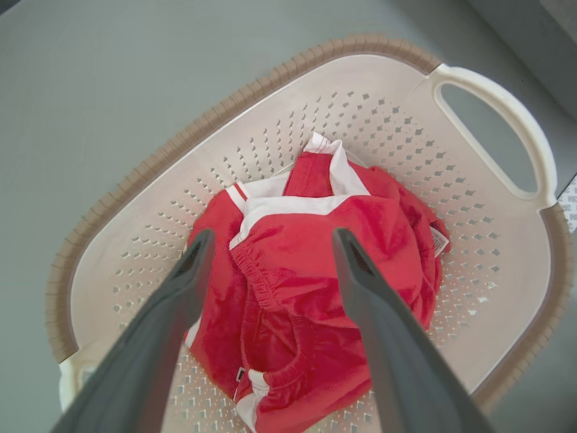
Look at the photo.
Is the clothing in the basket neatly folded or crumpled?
Crumpled in a heap
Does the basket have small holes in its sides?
Yes, its sides are dotted with many small holes.
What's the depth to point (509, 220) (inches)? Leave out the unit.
7.8
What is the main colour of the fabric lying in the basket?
The fabric is mainly red.
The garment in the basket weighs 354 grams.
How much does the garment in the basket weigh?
The garment weighs 354 grams.
